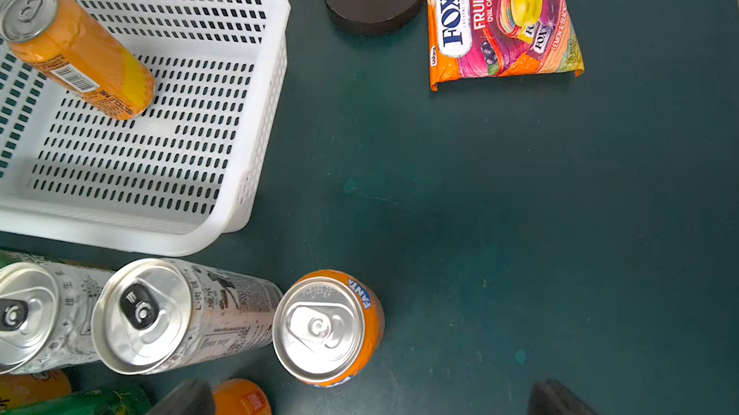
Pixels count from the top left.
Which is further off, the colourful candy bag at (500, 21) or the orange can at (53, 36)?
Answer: The colourful candy bag, I'd say.
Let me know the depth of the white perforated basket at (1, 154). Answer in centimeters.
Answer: Somewhere near 35.3 cm.
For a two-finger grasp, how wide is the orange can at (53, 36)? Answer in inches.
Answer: Just about 2.5 in.
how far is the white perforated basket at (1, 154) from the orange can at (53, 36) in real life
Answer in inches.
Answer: Around 6.7 in.
